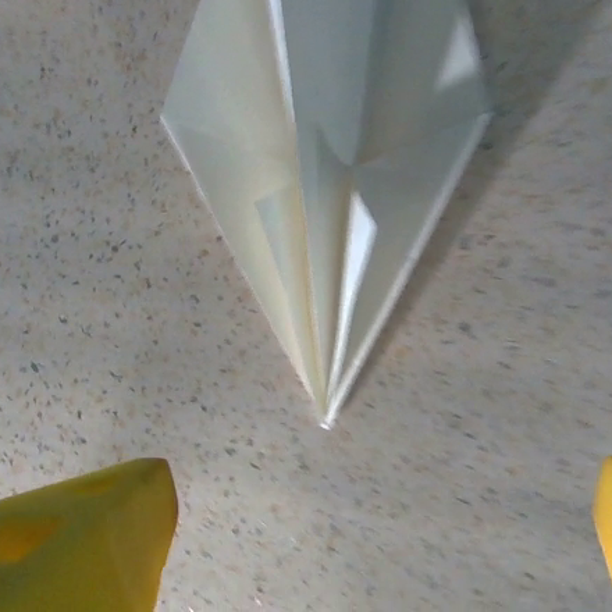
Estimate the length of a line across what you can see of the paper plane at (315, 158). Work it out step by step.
Real size ≈ 12.1 cm
Edges: (165, 106), (447, 205)
Size in pixels = √((447 − 165)² + (205 − 106)²) = 299 px
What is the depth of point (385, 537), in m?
0.22
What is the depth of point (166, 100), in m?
0.22
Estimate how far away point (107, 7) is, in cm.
22.1
